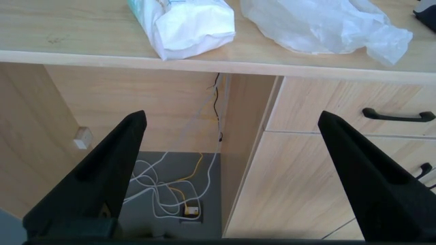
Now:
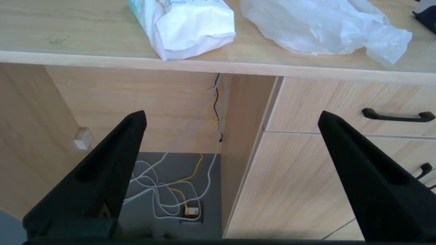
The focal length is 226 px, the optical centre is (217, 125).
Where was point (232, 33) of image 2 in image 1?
[232, 32]
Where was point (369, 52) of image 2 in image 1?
[369, 51]
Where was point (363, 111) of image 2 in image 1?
[363, 111]
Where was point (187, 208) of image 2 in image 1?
[187, 208]
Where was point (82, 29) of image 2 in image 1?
[81, 28]
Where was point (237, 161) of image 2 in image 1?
[237, 161]
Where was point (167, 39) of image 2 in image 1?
[167, 39]
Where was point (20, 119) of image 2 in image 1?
[19, 118]
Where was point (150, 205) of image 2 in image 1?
[149, 205]
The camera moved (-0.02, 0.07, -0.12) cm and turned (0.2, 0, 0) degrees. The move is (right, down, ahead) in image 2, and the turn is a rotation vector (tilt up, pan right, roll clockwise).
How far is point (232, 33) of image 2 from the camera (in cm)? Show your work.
Same point in image 1: (232, 32)
Lens distortion: small
Corrected for the turn = (232, 32) rotated by (-0.2, 0, 0) degrees = (232, 33)
Shift in x = 232 − 232 = 0 px, too small to triangulate
Depth ≈ 29.8 cm
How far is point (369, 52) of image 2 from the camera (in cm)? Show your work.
Same point in image 1: (369, 51)
Lens distortion: small
Corrected for the turn = (369, 51) rotated by (-0.2, 0, 0) degrees = (369, 52)
Shift in x = 369 − 369 = 0 px, too small to triangulate
Depth ≈ 28.8 cm
